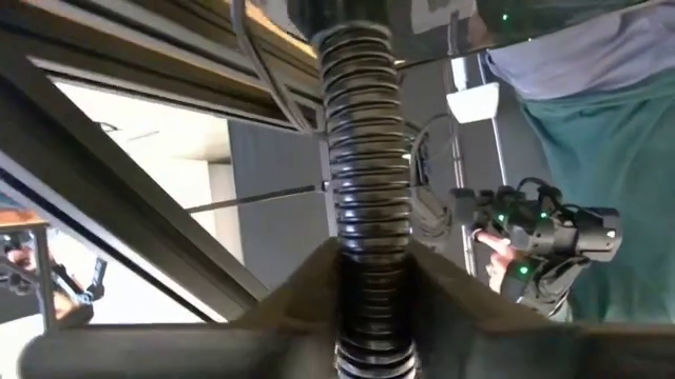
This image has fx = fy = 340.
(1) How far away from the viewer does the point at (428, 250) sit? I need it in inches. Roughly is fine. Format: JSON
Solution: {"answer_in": 4}
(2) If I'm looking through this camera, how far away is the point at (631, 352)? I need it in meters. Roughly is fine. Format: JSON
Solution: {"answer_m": 0.03}
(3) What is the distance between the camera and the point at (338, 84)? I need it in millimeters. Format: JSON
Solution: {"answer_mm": 86}
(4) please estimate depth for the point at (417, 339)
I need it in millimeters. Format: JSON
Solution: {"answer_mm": 85}
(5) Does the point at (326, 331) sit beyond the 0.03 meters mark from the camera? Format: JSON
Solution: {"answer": true}
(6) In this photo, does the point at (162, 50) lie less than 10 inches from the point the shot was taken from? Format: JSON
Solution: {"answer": true}
